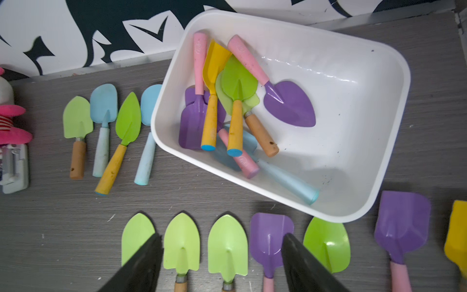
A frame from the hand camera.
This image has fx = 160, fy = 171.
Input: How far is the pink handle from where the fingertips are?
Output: 28.6 centimeters.
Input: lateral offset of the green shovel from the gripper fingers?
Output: 2.4 centimeters to the right.
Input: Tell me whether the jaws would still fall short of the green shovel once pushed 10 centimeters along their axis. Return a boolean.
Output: True
